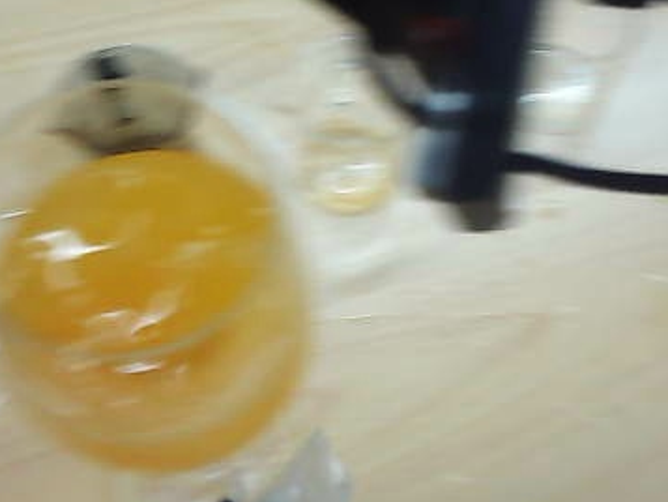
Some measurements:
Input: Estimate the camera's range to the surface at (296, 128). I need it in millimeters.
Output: 421 mm
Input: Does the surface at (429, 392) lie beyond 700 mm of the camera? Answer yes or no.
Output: no
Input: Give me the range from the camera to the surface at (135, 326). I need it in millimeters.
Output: 190 mm
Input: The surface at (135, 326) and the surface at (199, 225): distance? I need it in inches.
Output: 1.2 in
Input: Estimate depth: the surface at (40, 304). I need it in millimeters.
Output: 190 mm
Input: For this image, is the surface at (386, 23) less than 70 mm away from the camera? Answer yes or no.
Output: no
